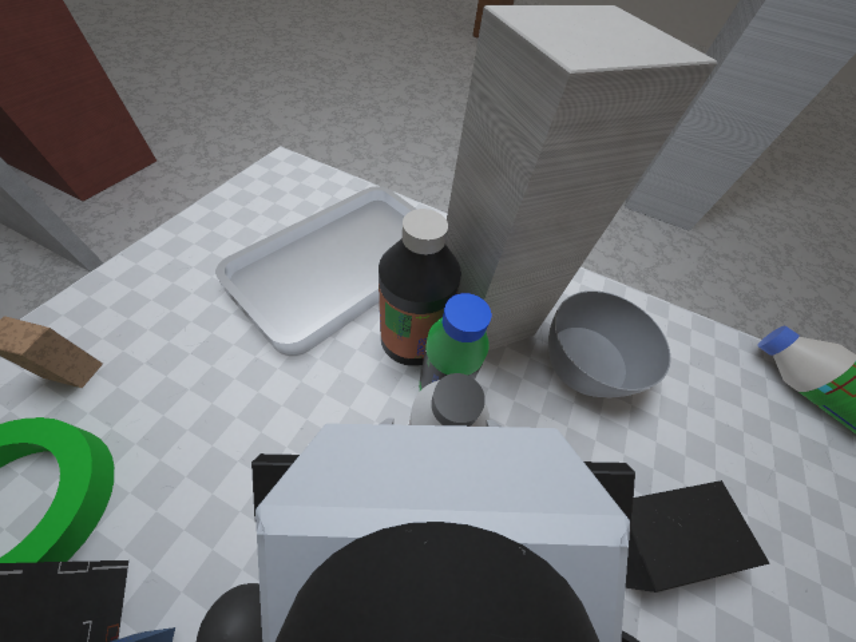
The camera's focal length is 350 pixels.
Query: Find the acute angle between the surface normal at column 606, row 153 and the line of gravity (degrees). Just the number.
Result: 90
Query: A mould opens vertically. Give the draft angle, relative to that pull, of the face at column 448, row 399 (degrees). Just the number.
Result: 90
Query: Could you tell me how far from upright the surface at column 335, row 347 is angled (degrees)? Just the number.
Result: 90
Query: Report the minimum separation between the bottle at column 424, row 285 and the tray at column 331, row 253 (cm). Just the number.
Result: 2
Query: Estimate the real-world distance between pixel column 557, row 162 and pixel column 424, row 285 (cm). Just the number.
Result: 11
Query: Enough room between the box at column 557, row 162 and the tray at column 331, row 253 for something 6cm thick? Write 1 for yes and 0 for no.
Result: 0
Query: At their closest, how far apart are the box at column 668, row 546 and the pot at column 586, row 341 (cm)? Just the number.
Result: 7
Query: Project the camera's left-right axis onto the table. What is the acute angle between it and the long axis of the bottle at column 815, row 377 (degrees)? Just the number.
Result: 51
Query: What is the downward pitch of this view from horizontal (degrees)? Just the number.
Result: 56
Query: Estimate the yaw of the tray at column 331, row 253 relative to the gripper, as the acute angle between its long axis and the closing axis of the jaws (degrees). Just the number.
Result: 47
